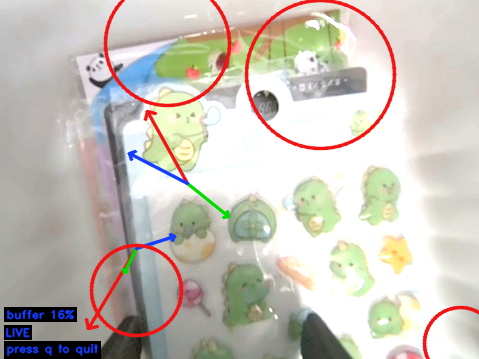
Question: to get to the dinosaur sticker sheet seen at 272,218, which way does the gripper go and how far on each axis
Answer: Right 1.5 cm / up 3.5 cm / forward 0.8 cm

